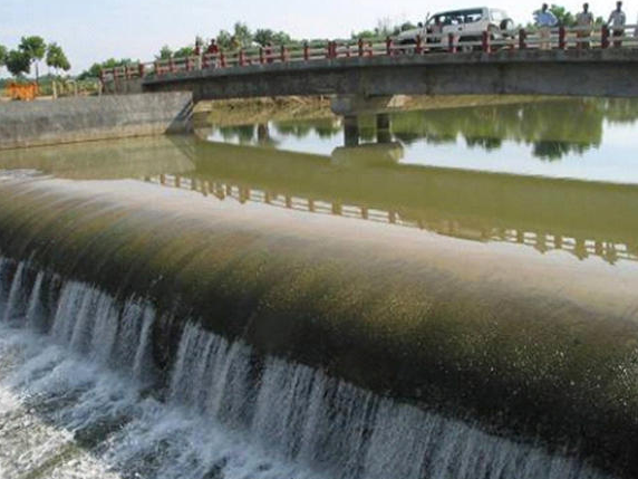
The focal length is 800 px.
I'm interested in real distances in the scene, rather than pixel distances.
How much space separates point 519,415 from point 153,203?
8.93 m

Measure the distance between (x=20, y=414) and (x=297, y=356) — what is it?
407cm

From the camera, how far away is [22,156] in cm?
2598

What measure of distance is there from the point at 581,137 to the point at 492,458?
83.0 feet

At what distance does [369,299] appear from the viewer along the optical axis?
27.7 ft

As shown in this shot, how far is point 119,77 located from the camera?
3836 centimetres

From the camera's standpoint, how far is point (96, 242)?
40.5 ft

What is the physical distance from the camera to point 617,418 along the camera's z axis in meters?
6.12

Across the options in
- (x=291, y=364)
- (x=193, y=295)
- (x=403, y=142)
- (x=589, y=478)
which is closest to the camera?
(x=589, y=478)

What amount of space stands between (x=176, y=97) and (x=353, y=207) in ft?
60.8

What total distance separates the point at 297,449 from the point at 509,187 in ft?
39.4

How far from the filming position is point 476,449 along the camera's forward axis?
6.79 meters

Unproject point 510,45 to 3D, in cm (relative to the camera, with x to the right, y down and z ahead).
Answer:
(565, -573, 2356)

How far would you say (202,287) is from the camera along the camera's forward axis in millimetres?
9955

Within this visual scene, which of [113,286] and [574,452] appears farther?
[113,286]

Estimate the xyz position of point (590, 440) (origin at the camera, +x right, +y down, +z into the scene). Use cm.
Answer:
(209, 154, 615)

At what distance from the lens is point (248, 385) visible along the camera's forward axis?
8865 millimetres

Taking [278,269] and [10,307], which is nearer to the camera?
[278,269]

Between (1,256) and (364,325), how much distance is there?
8571 millimetres

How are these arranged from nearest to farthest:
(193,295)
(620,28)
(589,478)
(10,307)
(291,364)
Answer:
(589,478) → (291,364) → (193,295) → (10,307) → (620,28)

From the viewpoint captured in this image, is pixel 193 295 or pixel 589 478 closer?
pixel 589 478

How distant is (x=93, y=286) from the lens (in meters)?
11.5

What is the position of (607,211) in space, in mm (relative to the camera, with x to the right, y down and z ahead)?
(5571, -539, 15456)
